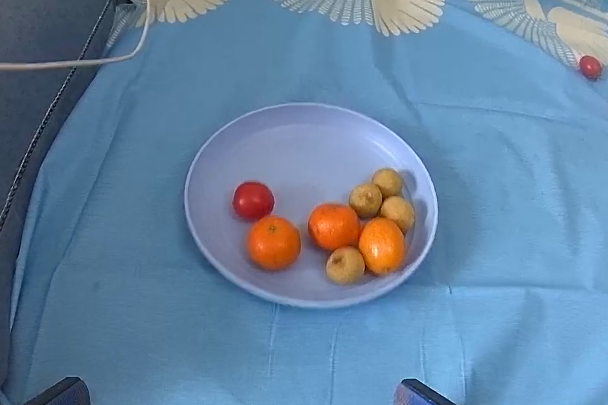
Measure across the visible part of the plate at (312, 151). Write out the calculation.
True size ≈ 19.0 cm
Edge pixels: (184, 205), (437, 205)
Size in the image = 437 − 184 = 253 px
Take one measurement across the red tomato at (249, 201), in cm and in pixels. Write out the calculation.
True size ≈ 3.0 cm
Edge pixels: (234, 209), (270, 191)
Size in the image = √((270 − 234)² + (209 − 191)²) = 40 px
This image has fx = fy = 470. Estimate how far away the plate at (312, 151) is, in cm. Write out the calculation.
Distance from the camera = focal length × true size ÷ size in the image = 470 × 19.0 ÷ 253 = 35.3 cm
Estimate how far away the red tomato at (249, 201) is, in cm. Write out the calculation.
Distance from the camera = focal length × true size ÷ size in the image = 470 × 3.0 ÷ 40 = 35.2 cm
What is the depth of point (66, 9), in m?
0.39
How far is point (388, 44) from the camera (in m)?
0.45
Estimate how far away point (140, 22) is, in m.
0.50
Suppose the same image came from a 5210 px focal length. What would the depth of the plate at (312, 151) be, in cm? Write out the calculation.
Distance from the camera = focal length × true size ÷ size in the image = 5210 × 19.0 ÷ 253 = 391.3 cm
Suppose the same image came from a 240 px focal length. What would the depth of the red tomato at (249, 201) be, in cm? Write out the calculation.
Distance from the camera = focal length × true size ÷ size in the image = 240 × 3.0 ÷ 40 = 18.0 cm
